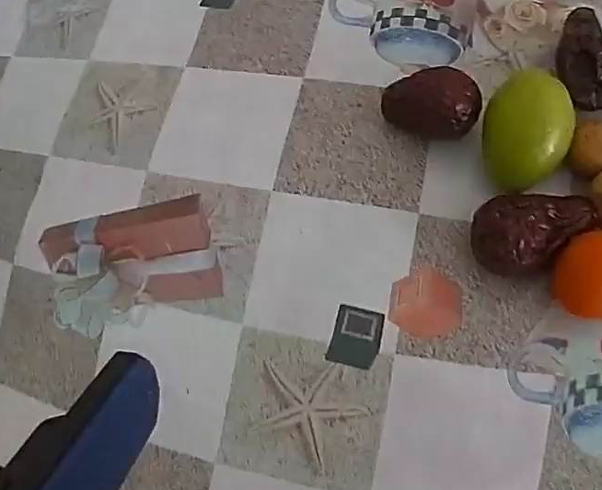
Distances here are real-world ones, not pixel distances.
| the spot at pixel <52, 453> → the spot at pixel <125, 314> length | 7.3 inches. |
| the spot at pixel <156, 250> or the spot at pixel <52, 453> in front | The spot at pixel <52, 453>. |
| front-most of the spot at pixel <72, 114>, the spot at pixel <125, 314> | The spot at pixel <125, 314>. |
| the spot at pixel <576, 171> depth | 9.2 inches. |
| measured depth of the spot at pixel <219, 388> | 9.6 inches. |
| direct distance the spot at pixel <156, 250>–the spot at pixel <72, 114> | 4.1 inches. |
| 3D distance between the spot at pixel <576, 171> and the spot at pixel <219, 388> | 7.4 inches. |
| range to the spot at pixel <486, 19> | 10.6 inches. |
